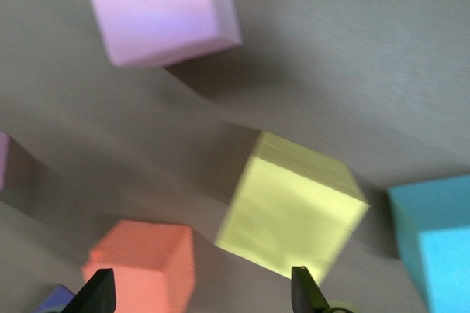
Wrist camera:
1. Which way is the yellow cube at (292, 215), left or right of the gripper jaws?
right
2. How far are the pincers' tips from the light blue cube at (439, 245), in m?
around 0.120 meters
